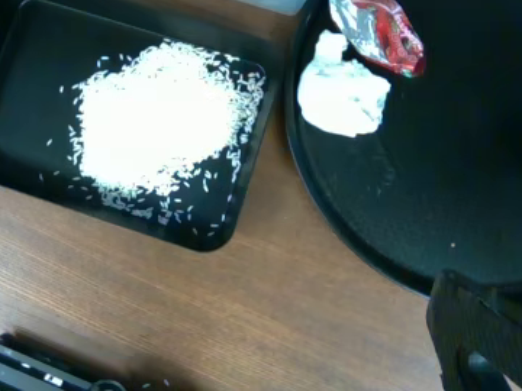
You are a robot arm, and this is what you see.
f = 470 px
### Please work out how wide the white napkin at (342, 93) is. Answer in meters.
0.075 meters

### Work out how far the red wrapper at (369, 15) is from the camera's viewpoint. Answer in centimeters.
40.8 centimeters

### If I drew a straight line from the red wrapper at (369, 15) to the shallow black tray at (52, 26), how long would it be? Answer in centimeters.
29.0 centimeters

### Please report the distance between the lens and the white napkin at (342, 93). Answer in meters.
0.402 meters

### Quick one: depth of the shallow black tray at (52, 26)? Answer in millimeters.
449 millimeters

